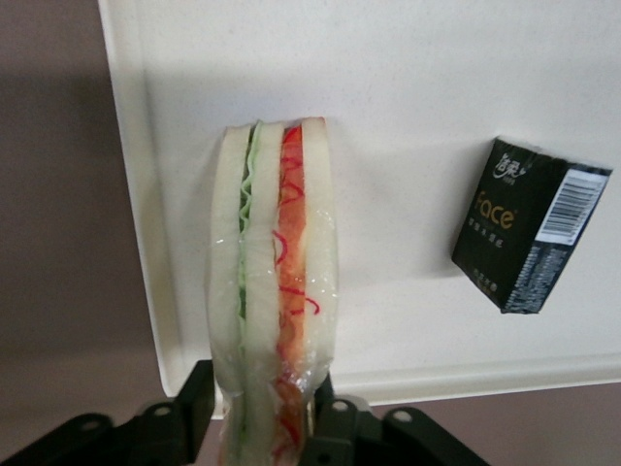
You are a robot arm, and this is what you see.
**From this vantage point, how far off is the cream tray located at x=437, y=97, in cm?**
18.3

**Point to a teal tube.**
not visible

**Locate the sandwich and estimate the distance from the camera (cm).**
x=262, y=262, 12.7 centimeters

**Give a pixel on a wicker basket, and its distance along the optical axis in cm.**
not found

